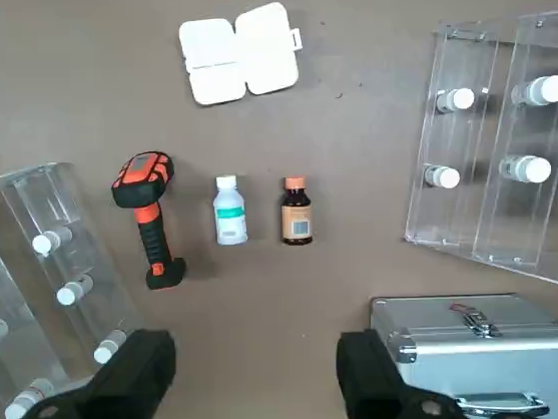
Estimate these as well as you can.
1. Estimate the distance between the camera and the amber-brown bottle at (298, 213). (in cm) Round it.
about 55 centimeters
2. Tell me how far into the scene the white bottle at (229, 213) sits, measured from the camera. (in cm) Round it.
about 55 centimeters
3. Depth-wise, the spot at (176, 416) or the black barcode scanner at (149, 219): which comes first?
the black barcode scanner at (149, 219)
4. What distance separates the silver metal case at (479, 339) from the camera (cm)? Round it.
about 47 centimeters
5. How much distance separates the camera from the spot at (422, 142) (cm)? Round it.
about 58 centimeters
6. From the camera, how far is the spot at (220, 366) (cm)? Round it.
about 65 centimeters
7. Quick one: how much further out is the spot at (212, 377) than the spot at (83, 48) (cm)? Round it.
about 10 centimeters
